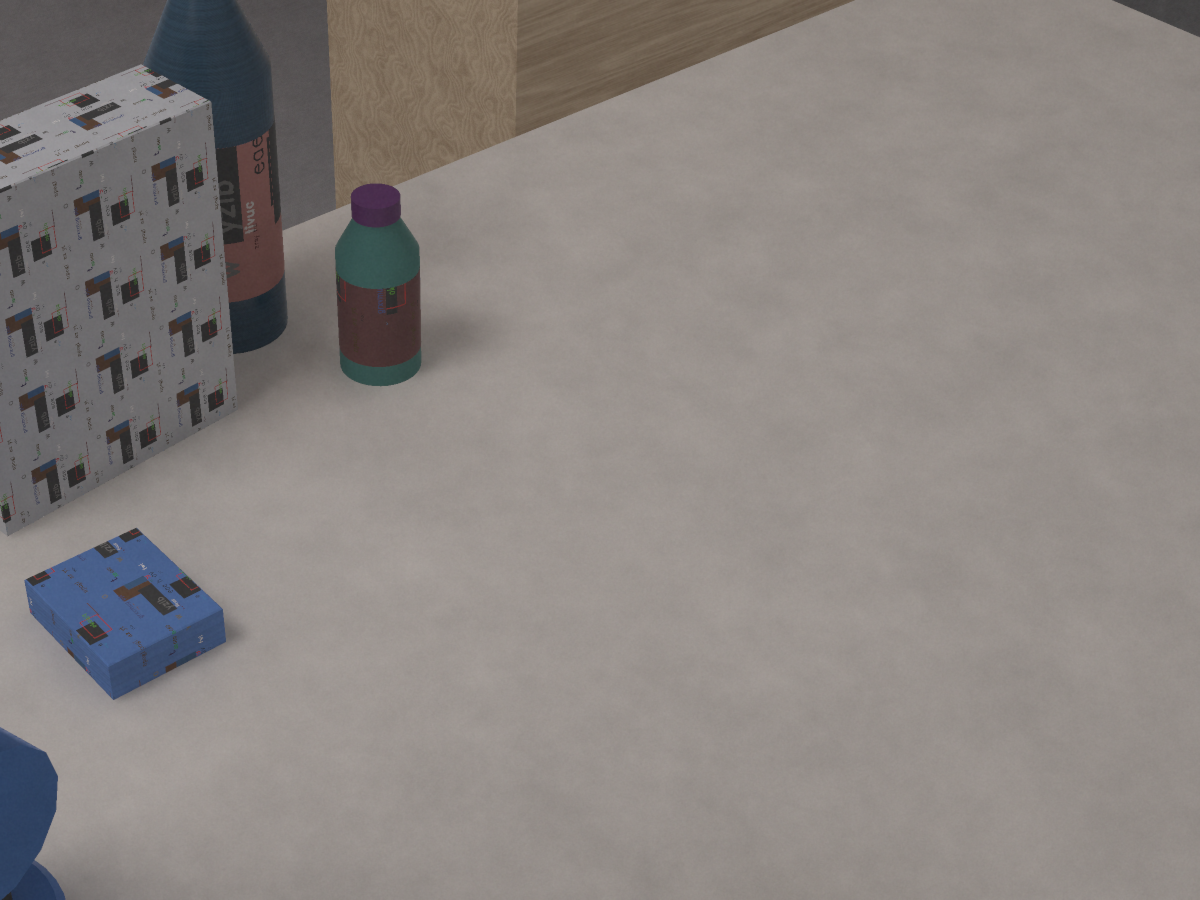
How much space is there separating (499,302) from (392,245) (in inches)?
5.80

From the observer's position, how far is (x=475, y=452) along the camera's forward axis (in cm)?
120.8

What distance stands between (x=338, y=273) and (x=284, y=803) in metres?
0.37

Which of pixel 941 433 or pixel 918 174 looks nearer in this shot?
pixel 941 433

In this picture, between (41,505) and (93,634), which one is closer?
(93,634)

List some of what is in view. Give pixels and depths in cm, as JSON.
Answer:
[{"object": "bottle", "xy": [378, 290], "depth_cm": 121.3}]

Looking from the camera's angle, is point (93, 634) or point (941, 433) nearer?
point (93, 634)

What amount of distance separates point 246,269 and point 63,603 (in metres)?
0.28

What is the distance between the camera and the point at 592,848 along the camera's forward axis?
967 millimetres

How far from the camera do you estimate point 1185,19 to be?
10.586 feet

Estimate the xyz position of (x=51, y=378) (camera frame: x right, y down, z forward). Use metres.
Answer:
(-0.304, -0.040, 1.100)

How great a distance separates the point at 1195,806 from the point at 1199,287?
0.50 meters

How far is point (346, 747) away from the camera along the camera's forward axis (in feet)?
3.32

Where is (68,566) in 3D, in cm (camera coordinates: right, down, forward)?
(-28.7, 6.3, 107.3)

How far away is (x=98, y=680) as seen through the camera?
103.6 centimetres

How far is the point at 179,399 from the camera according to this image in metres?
1.19

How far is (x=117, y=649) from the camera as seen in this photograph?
3.362 feet

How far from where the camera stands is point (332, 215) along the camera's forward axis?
1.42m
